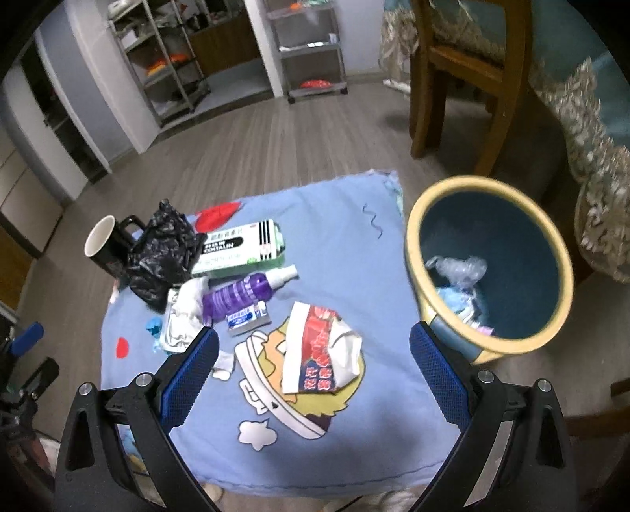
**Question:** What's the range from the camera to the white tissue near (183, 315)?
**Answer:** 250 mm

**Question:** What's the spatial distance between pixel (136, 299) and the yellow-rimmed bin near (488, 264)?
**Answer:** 643 mm

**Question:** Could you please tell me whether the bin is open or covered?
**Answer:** Open

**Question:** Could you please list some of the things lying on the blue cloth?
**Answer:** Black plastic bag, mug, boxes, purple bottle, wrapper

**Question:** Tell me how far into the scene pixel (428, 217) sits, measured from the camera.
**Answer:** 306 mm

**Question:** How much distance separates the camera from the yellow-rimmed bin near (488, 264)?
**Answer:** 383 mm

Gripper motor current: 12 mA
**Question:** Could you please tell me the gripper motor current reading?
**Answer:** The gripper motor current is 12 mA.

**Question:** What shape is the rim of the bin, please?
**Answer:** The rim of the bin is round.

